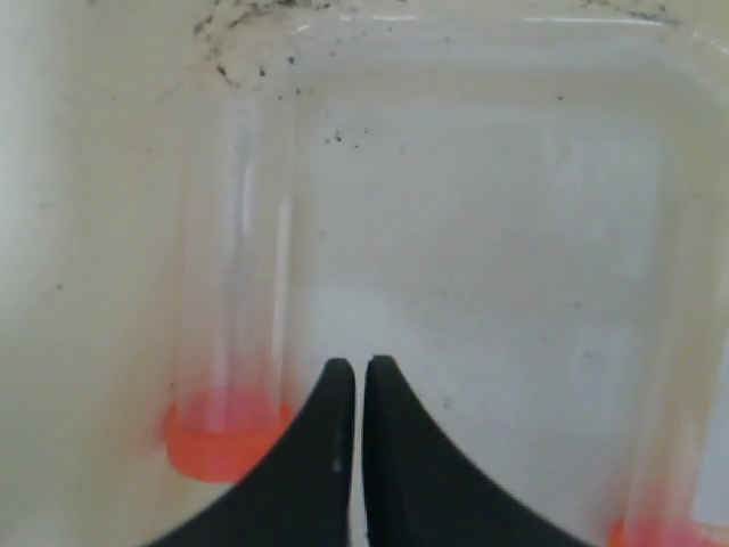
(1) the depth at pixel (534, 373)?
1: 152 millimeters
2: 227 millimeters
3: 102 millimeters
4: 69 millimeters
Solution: 1
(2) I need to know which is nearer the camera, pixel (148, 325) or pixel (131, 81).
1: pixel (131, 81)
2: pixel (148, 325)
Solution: 1
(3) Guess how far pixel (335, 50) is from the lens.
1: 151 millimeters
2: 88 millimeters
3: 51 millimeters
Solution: 1
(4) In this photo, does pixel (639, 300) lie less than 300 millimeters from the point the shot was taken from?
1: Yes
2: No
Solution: 1
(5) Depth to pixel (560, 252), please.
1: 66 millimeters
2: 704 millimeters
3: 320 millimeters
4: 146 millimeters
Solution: 4
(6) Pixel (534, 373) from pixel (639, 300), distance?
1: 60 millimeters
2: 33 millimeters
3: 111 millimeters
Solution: 2
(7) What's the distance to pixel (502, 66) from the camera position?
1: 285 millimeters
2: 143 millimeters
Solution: 2
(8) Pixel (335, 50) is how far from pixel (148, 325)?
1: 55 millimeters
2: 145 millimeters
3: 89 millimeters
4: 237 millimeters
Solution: 3
